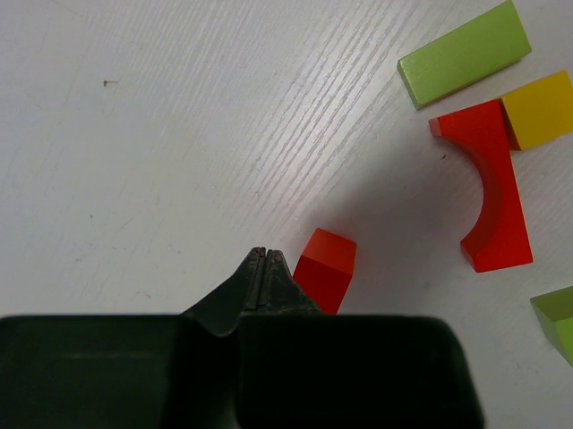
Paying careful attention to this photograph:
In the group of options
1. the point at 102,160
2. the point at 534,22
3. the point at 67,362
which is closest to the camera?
the point at 67,362

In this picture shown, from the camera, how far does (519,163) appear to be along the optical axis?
0.561ft

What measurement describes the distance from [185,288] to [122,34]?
161 millimetres

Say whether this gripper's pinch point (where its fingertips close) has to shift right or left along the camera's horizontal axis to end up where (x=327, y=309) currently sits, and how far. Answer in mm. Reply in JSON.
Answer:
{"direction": "right", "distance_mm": 27}

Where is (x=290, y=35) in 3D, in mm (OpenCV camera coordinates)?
(6, -96, 183)

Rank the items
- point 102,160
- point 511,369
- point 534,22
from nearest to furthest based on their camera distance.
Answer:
point 534,22
point 511,369
point 102,160

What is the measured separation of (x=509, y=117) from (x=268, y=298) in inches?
5.19

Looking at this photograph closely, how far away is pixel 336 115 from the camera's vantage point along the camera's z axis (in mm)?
187

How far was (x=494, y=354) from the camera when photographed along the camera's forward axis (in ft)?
0.639

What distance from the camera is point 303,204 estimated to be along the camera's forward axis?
0.663 ft

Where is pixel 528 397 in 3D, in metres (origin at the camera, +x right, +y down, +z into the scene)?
(0.140, 0.101, 0.196)

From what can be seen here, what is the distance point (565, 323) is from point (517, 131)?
9.2cm

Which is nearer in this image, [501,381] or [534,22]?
[534,22]

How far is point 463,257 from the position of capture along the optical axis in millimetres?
187

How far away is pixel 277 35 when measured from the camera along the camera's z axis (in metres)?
0.185

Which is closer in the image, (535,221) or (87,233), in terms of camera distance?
(535,221)

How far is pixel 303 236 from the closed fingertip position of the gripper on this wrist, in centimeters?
6.0

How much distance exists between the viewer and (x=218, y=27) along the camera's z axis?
19.1 centimetres

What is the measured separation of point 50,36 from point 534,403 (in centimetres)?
35.9

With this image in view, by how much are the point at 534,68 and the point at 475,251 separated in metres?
0.089

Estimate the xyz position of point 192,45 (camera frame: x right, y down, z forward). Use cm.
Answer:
(-4.9, -9.7, 19.6)

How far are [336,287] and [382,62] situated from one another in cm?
11.4

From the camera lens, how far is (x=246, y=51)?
7.49 inches

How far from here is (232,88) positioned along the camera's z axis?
19.7 centimetres

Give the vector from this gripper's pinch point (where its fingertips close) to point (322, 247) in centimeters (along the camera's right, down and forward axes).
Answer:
(2.7, -0.2, 2.7)

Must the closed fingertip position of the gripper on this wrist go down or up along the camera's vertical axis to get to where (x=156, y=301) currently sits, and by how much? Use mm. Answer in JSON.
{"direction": "down", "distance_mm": 41}
